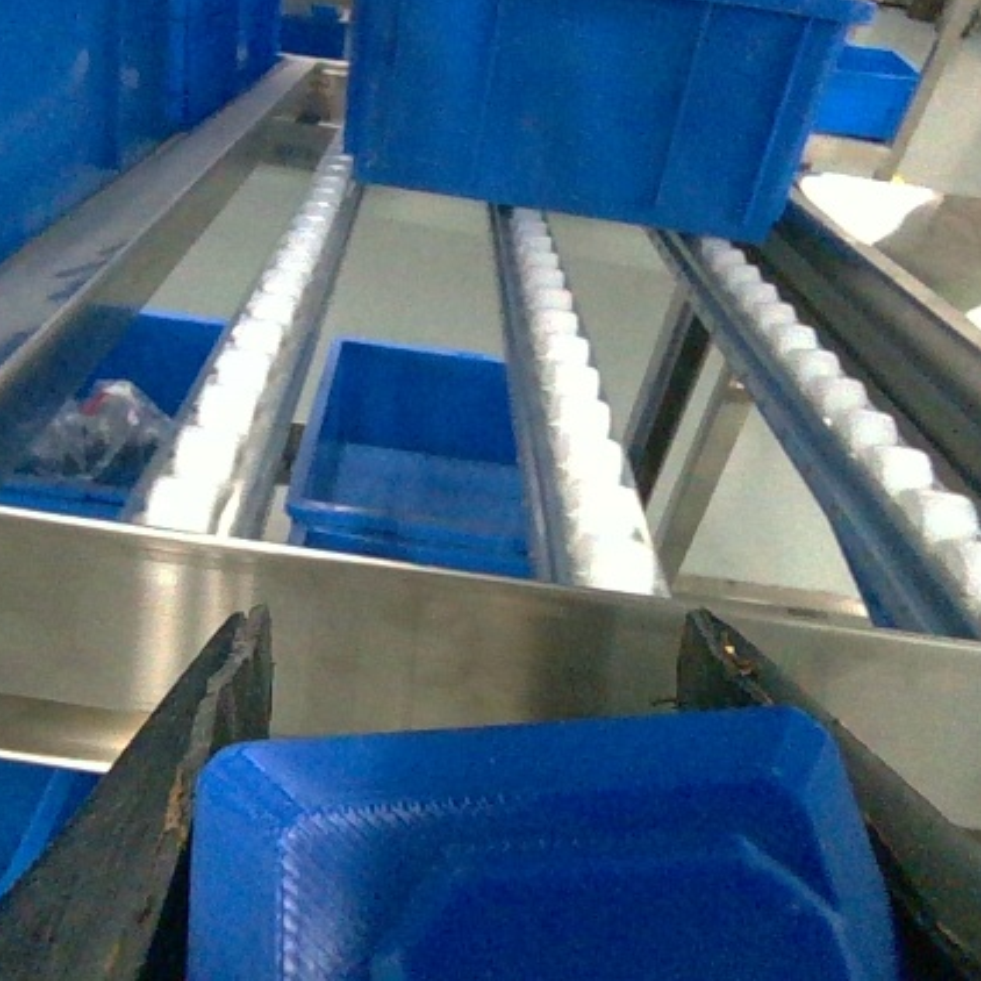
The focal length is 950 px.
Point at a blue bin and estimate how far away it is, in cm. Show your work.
Location: (593, 40)
Edge pixels: (353, 39), (832, 53)
Span in pixels = √((832 - 353)² + (53 - 39)²) = 479 px
Physical span ≈ 32.1 cm
Distance = focal length · physical span / span in pixels = 950 · 32.1 / 479 = 63.7 cm
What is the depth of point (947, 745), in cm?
27.1
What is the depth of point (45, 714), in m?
0.278
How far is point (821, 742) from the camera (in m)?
0.071
